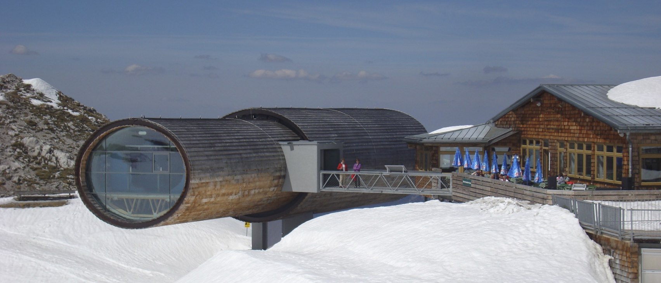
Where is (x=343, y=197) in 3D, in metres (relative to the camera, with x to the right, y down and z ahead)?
(0.64, 2.77, 35.12)

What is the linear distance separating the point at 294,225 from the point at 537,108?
42.6 ft

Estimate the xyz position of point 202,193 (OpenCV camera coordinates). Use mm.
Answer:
(-5196, 2126, 28594)

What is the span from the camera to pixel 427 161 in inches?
1479

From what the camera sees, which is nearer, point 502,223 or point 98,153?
point 502,223

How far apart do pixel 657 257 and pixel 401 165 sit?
1539 cm

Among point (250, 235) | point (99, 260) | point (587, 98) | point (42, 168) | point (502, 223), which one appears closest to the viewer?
point (502, 223)

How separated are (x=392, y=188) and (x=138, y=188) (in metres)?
11.2

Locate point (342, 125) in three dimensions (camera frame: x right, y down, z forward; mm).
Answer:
(647, -876, 37875)

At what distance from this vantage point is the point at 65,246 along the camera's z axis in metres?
40.9

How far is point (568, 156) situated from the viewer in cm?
2967

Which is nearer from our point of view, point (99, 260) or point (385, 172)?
point (385, 172)

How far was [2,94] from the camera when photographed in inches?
3103

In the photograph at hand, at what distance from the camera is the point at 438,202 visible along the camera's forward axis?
3133 cm

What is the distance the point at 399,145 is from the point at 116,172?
52.0ft

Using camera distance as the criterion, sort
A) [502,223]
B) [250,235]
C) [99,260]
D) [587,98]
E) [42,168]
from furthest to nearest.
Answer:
[42,168] > [250,235] > [99,260] > [587,98] > [502,223]

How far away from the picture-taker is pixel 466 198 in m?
30.4

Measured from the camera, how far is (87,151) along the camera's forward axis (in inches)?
1235

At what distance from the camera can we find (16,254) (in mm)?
37656

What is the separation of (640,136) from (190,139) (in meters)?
17.5

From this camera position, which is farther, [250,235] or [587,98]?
[250,235]

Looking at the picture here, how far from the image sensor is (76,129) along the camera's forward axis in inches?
2955

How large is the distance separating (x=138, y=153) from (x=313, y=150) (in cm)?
775
